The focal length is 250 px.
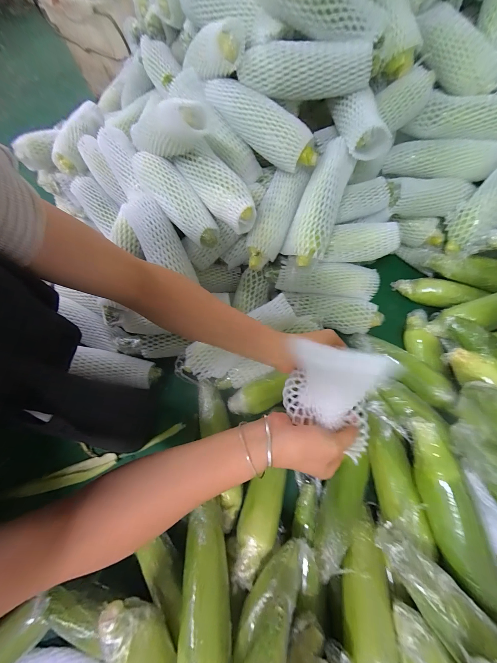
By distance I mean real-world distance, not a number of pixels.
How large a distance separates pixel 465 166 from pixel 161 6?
69.1cm

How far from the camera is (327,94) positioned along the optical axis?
1.345 ft

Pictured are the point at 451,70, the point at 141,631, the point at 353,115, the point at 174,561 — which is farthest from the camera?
the point at 451,70

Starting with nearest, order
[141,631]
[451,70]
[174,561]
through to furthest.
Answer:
[141,631], [174,561], [451,70]

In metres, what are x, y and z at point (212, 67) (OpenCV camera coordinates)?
(-0.061, -0.446, 0.420)

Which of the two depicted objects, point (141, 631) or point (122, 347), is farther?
point (122, 347)

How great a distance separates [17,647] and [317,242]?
0.731 m

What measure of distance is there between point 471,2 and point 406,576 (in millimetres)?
964

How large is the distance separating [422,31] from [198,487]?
0.838m

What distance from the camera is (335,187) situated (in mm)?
419

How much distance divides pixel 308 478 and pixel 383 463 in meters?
0.116

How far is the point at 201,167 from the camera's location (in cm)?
41.4

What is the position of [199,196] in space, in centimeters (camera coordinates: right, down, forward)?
(-8.5, -23.5, 43.2)

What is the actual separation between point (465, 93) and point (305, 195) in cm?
38.3

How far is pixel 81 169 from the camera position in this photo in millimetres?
583

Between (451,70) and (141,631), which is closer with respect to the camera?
(141,631)

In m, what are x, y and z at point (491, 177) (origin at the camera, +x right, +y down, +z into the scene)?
(0.446, -0.283, 0.456)

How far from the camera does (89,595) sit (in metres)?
0.341

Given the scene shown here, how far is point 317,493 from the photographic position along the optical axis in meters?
0.386

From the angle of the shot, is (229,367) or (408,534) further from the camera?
(229,367)

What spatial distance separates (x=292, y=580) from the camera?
1.035 ft

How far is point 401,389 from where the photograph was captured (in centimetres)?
40.8

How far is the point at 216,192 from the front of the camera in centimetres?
40.0
